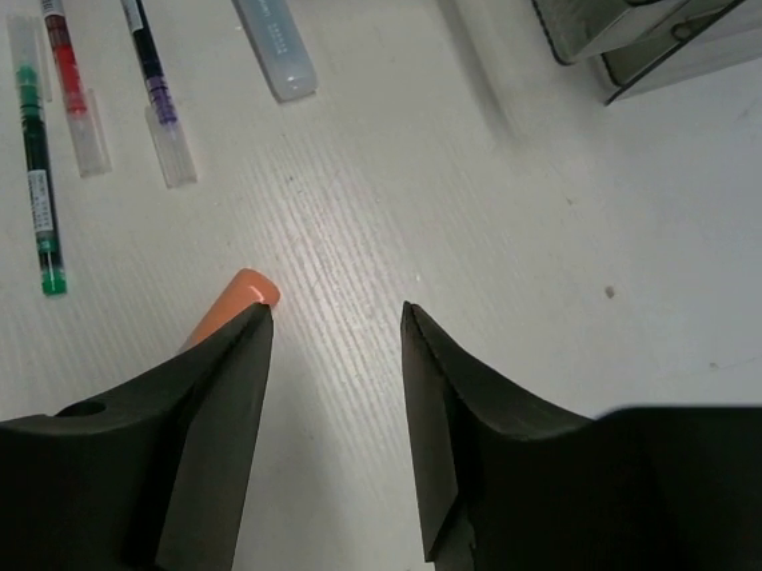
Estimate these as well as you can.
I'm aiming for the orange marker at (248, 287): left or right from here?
left
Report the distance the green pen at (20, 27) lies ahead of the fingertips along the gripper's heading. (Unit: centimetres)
approx. 17.2 centimetres
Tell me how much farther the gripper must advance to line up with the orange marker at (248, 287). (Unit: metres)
approx. 0.063 metres
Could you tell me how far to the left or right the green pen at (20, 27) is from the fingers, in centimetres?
16.5 centimetres to the left
